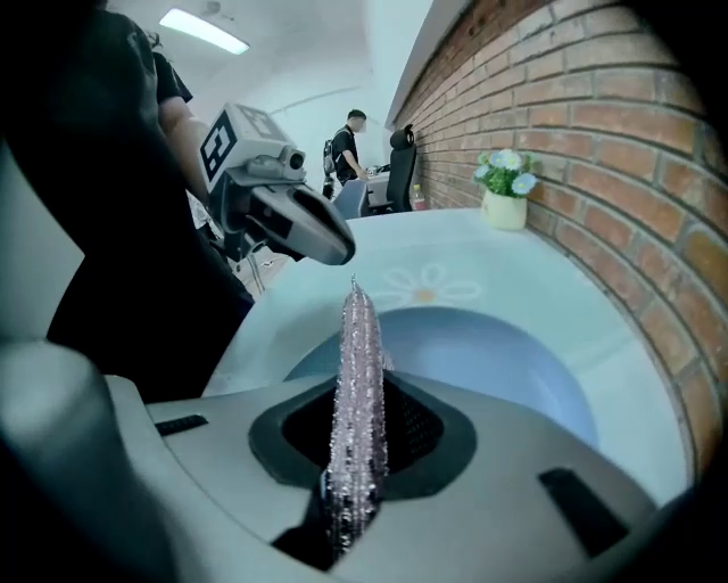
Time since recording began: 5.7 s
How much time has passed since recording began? 5.7 s
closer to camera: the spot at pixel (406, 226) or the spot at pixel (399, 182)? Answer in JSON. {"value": "spot at pixel (406, 226)"}
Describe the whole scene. A gripper holds a long, bumpy, shiny pinkish-grey object over a pale table with a flower design. Another gripper device with a black-and-white marker is nearby, beside a person in dark clothes. A potted flower plant stands by a brick-patterned wall, and another person is in the background near an office chair.
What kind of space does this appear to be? An indoor office-like room
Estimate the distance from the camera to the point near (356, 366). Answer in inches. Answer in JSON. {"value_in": 2.8}
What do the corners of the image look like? The corners are dark, as in a wide-angle fisheye view.
